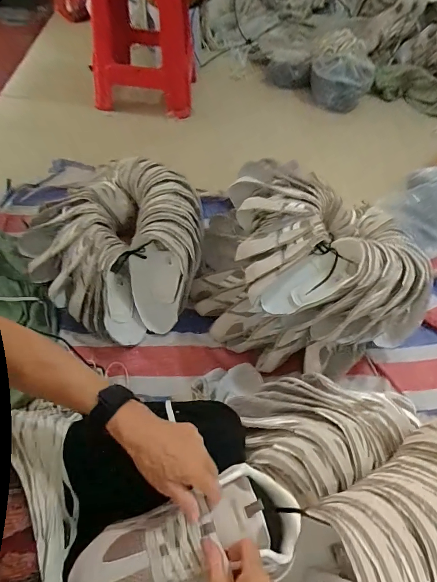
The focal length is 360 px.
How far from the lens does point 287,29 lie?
1649 millimetres

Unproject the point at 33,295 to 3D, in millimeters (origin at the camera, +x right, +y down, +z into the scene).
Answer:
(-462, 12, 889)

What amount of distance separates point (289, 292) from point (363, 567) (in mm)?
529

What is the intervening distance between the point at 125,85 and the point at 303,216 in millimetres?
1131

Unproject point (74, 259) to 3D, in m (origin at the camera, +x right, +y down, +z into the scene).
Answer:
(-0.342, -0.075, 0.846)

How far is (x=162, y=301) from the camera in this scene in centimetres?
88.9

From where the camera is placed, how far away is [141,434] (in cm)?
37.9

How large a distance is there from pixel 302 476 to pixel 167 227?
60.2 cm

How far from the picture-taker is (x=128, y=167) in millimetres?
1012

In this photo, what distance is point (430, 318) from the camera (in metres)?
0.975

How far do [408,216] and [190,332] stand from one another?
2.472ft

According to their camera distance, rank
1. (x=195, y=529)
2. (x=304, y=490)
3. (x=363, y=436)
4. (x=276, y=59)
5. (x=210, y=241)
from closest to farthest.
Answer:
(x=195, y=529)
(x=304, y=490)
(x=363, y=436)
(x=210, y=241)
(x=276, y=59)

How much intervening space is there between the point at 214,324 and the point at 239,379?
0.146 meters

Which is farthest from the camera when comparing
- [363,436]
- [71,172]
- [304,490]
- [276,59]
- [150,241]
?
[276,59]

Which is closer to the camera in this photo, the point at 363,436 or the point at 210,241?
the point at 363,436

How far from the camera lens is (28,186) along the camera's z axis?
111.0cm

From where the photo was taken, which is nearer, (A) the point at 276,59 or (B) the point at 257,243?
(B) the point at 257,243

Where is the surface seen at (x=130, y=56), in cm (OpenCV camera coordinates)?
(-40.4, -107.4, 163.4)

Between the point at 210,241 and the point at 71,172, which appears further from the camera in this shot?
the point at 71,172

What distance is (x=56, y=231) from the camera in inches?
37.04

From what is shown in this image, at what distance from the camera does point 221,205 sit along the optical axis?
113.4 cm

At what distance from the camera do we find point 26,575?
1.080 feet

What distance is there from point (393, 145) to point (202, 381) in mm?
1530
